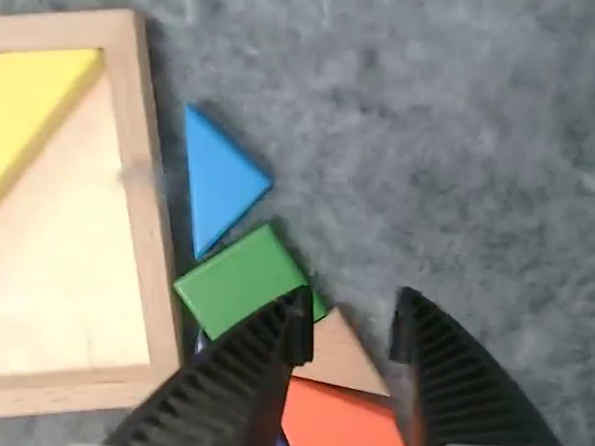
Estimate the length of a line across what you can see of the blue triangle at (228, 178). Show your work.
True span ≈ 2.4 cm
Edge pixels: (188, 182), (269, 176)
Apparent span = √((269 - 188)² + (182 - 176)²) = 81 px
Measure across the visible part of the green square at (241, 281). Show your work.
True span ≈ 3.5 cm
Edge pixels: (192, 312), (287, 253)
Apparent span = √((287 - 192)² + (312 - 253)²) = 112 px
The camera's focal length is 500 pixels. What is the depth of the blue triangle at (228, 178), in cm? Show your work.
Depth = focal length × true span / apparent span = 500 × 2.4 / 81 = 14.8 cm
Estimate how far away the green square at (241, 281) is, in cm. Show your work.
Depth = focal length × true span / apparent span = 500 × 3.5 / 112 = 15.6 cm
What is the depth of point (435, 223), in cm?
16.1
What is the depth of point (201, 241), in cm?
15.2
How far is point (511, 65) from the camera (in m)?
0.15
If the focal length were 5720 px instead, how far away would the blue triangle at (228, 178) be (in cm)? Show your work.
Depth = focal length × true span / apparent span = 5720 × 2.4 / 81 = 169.5 cm
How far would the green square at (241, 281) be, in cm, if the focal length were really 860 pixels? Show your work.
Depth = focal length × true span / apparent span = 860 × 3.5 / 112 = 26.9 cm
